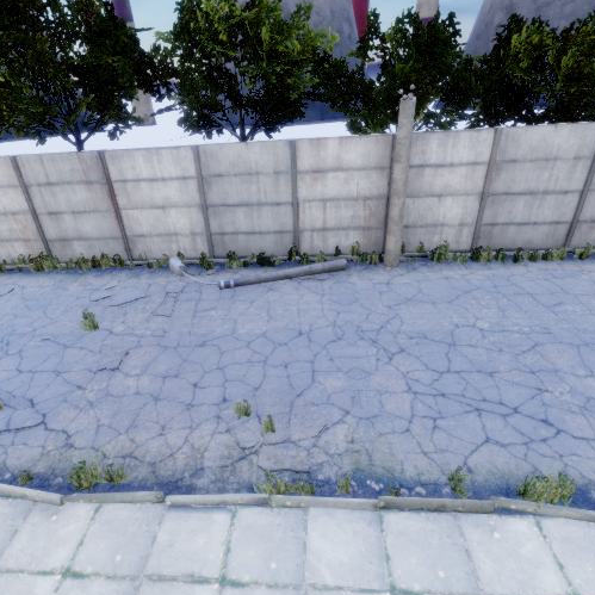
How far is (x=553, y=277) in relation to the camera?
11396mm

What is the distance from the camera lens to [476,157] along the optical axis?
471 inches

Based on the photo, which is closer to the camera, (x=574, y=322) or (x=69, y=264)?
(x=574, y=322)

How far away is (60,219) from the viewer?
13.1m

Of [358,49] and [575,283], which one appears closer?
[575,283]

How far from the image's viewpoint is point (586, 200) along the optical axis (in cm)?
1255

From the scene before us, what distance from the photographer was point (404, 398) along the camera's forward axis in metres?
7.08

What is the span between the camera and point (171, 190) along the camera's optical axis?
12.5 m

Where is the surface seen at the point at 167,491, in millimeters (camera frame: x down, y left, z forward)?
(2902, 1945, 5404)

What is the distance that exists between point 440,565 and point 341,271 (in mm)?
8801

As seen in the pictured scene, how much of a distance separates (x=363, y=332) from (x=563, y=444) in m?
4.27

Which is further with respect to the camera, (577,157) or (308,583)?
(577,157)

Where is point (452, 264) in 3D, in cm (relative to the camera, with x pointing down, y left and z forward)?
(-101, -487, 1249)

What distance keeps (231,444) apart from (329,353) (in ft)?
10.1

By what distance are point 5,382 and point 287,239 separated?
8930 millimetres

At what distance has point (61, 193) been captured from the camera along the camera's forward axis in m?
12.7

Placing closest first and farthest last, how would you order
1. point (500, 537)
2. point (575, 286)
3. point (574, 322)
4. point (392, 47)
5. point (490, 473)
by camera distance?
point (500, 537)
point (490, 473)
point (574, 322)
point (575, 286)
point (392, 47)

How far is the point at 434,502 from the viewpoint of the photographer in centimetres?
509

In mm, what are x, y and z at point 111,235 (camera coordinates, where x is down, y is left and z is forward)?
(-2166, 6618, 13323)

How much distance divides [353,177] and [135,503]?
1056 centimetres

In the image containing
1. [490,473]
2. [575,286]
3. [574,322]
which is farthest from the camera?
[575,286]

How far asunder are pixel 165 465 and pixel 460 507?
4.37 metres

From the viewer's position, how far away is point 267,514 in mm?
5084
